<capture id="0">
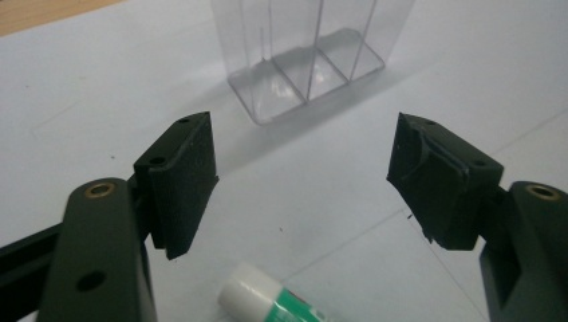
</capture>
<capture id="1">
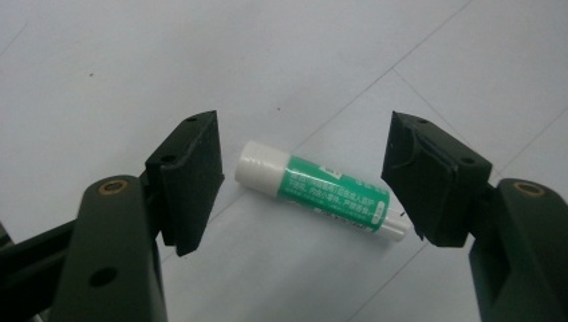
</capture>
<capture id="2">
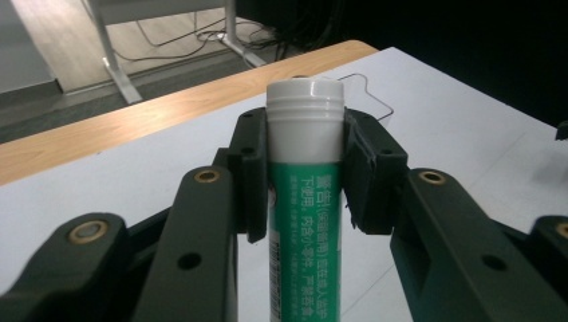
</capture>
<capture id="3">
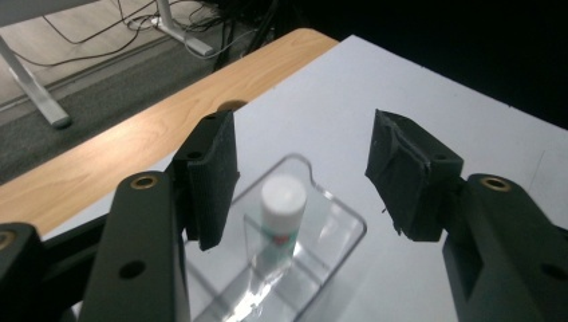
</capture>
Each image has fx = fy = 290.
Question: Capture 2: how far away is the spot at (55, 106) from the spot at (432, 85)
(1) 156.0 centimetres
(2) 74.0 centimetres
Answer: 1

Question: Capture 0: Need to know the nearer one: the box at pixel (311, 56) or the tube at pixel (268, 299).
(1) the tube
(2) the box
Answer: 1

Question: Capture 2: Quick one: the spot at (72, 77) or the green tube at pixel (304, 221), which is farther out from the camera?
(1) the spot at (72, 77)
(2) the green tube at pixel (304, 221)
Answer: 1

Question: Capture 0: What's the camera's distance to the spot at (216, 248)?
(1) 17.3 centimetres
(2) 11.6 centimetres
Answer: 1

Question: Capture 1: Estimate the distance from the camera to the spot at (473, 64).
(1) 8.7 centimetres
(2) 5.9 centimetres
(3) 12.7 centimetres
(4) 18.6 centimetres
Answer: 4

